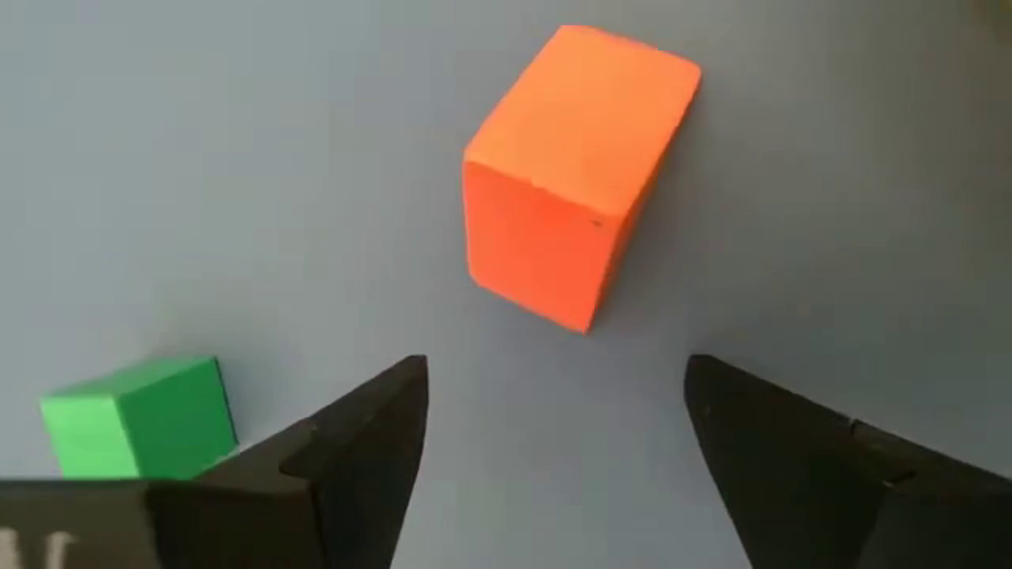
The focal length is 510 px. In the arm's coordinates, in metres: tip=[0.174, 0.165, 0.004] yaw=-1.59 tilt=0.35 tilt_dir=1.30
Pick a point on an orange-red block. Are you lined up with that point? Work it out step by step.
Orange-red block: pixel (577, 174)
Where the gripper would land: (570, 353)
Offset right in the picture ≈ 0.005 m
Offset up in the picture ≈ 0.042 m
Picture right, in the arm's axes = (cos(yaw), sin(yaw)) = (cos(-1.59), sin(-1.59)) = (-0.019, -1.000)
Picture up, in the arm's axes = (-sin(yaw), cos(yaw)) = (1.000, -0.019)
Move = offset right × picture right + offset up × picture up = 0.005 × (-0.019, -1.000) + 0.042 × (1.000, -0.019) = (0.042, -0.006) m
Goal = tip + move = (0.174, 0.165) + (0.042, -0.006) = (0.216, 0.159) m
Length of the move = √(0.042² + (-0.006)²) = 0.042 m
Lined up (within 0.02 m)? 0.042 ≥ 0.02, so no
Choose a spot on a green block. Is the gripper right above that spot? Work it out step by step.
Green block: pixel (136, 414)
Where the gripper would land: (570, 353)
Offset right in the picture ≈ -0.111 m
Offset up in the picture ≈ -0.023 m
Picture right, in the arm's axes = (cos(yaw), sin(yaw)) = (cos(-1.59), sin(-1.59)) = (-0.019, -1.000)
Picture up, in the arm's axes = (-sin(yaw), cos(yaw)) = (1.000, -0.019)
Move = offset right × picture right + offset up × picture up = -0.111 × (-0.019, -1.000) + (-0.023) × (1.000, -0.019) = (-0.021, 0.111) m
Goal = tip + move = (0.174, 0.165) + (-0.021, 0.111) = (0.153, 0.276) m
Length of the move = √((-0.021)² + 0.111²) = 0.113 m
Lined up (within 0.02 m)? 0.113 ≥ 0.02, so no
